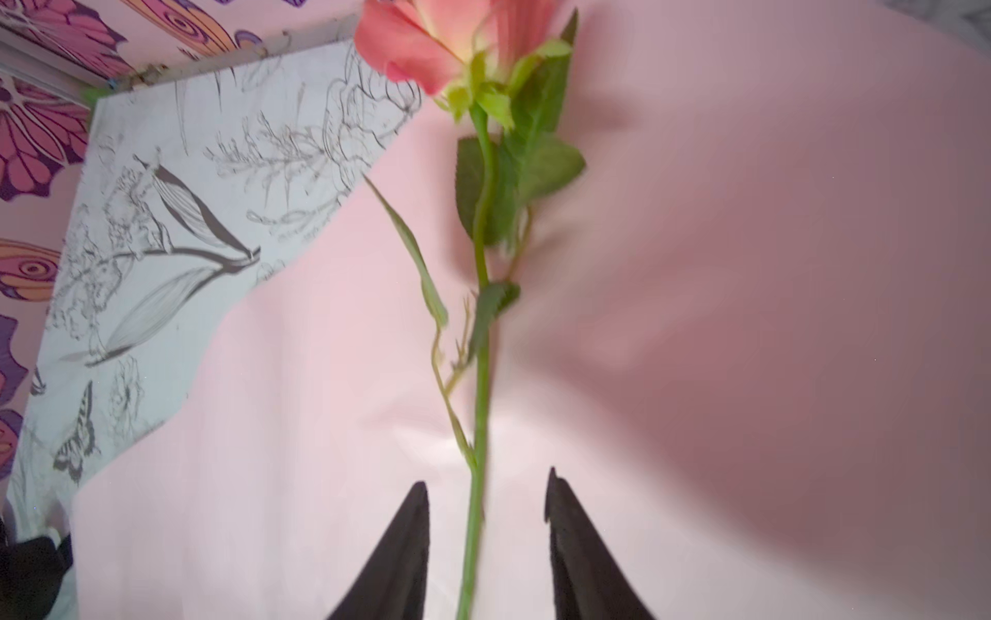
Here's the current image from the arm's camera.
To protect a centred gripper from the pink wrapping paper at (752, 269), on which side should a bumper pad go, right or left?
right

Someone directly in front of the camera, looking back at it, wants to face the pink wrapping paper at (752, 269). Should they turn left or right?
left

